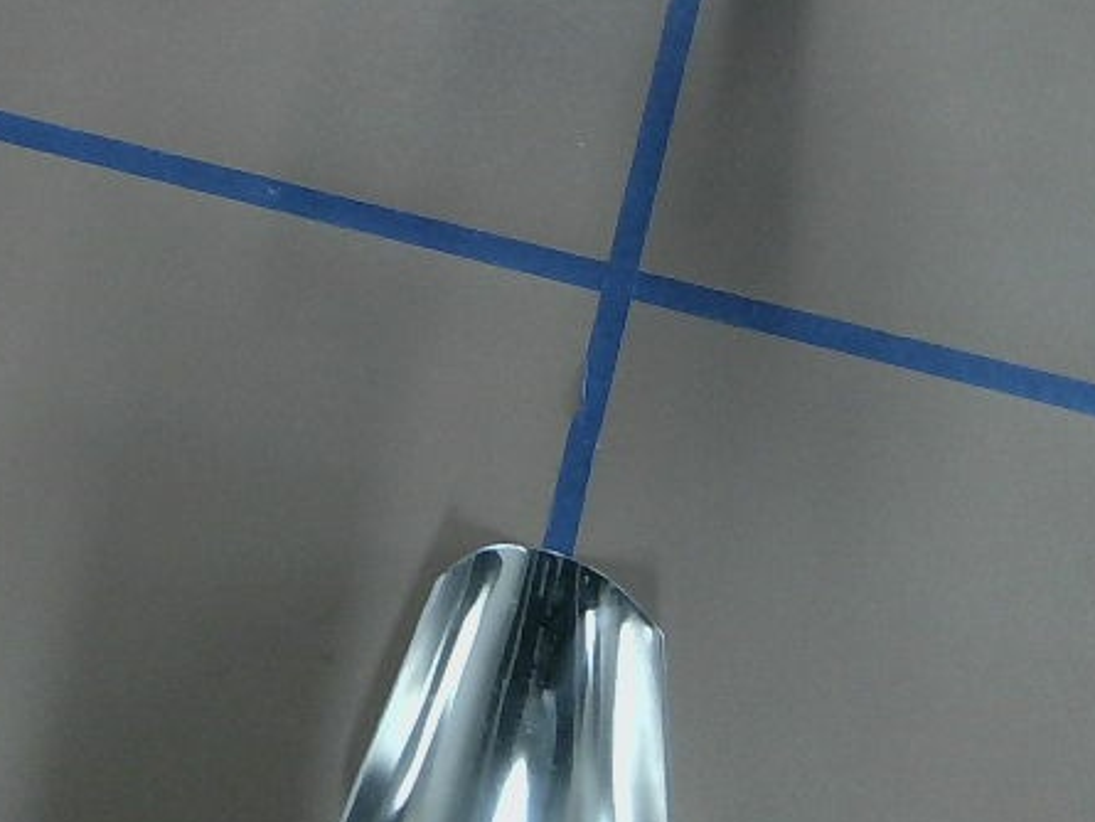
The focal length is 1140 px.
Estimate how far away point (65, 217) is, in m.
0.38
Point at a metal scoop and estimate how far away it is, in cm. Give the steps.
Location: (522, 727)
Edge pixels: (392, 690), (663, 690)
Size in the image = 663 - 392 = 271 px
Physical size ~ 8.1 cm
Distance = focal length * physical size / size in the image = 1140 * 8.1 / 271 = 34.1 cm
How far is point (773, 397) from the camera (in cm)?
36.6
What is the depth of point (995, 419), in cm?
36.4
